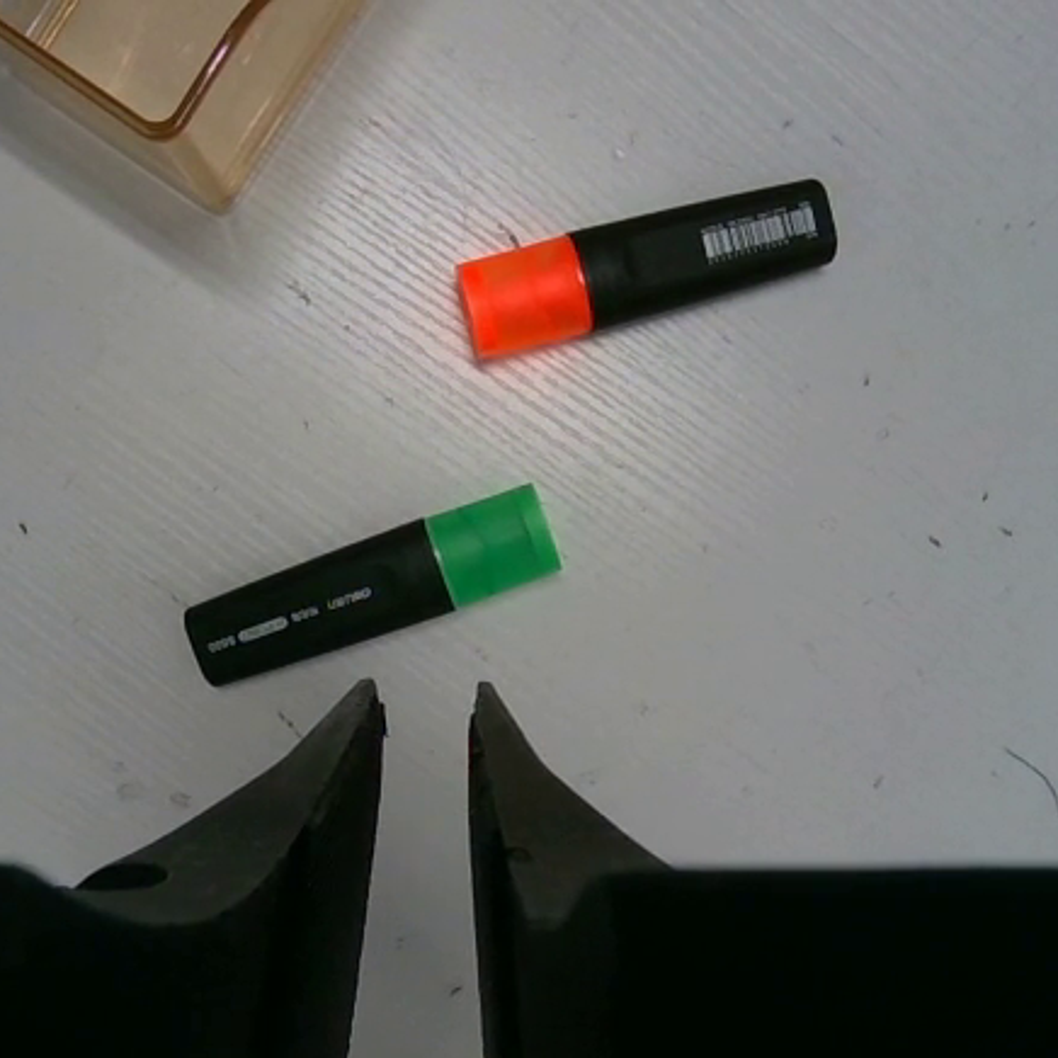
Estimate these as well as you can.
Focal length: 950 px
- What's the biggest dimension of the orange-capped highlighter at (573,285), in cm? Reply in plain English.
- The true length of the orange-capped highlighter at (573,285), not its pixel size, is 10.3 centimeters.
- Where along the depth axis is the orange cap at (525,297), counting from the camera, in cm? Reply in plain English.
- The depth of the orange cap at (525,297) is 25.5 centimeters.
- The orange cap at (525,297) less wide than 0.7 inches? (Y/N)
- N.
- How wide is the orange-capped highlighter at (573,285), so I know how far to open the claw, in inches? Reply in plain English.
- Edge to edge, the orange-capped highlighter at (573,285) spans 1.0 inches.
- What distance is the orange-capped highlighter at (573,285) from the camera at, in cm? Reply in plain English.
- Relative to the camera, the orange-capped highlighter at (573,285) sits at a depth of 25.4 centimeters.
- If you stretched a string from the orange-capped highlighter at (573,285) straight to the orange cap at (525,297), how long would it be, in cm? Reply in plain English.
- The actual distance between the orange-capped highlighter at (573,285) and the orange cap at (525,297) is close to 1.3 centimeters.
